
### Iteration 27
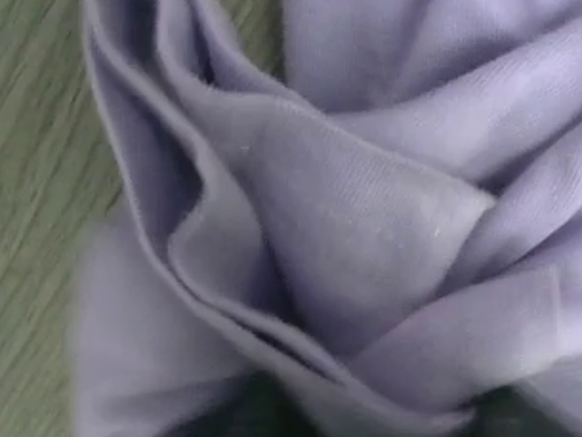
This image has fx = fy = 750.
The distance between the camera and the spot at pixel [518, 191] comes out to 12.4 cm.

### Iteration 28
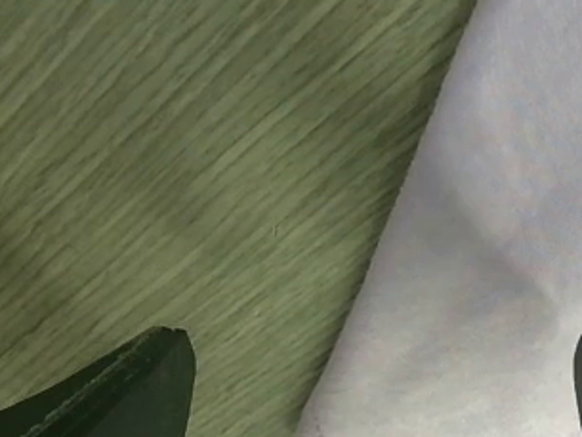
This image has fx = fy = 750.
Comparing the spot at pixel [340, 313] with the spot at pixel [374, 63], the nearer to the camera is the spot at pixel [374, 63].
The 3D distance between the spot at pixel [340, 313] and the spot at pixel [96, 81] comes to 7.4 cm.
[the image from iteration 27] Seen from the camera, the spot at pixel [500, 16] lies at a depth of 12.2 cm.
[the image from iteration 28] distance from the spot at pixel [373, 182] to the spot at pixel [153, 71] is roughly 5.0 cm
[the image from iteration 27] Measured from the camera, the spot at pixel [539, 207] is 12.4 cm away.
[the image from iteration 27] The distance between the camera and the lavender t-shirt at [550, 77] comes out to 12.1 cm.
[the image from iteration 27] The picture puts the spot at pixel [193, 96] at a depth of 12.5 cm.
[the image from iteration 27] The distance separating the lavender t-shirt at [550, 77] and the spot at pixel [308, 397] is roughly 6.5 cm.
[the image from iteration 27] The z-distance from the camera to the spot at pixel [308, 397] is 10.8 cm.
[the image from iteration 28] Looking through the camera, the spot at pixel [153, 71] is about 15.9 cm away.
